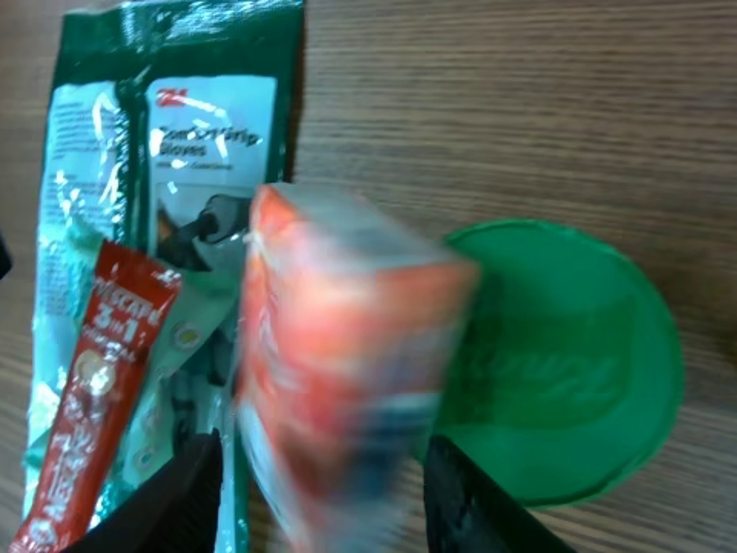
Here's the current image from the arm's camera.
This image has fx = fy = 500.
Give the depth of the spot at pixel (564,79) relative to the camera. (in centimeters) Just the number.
18.6

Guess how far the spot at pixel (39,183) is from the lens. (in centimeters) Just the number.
25.6

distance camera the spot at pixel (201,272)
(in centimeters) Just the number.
20.0

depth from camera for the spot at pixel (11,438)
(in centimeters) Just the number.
27.3

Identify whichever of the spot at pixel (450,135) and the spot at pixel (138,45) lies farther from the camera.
spot at pixel (138,45)

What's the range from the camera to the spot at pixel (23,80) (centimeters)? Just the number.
25.7

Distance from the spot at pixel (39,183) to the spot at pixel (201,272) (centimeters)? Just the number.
13.5

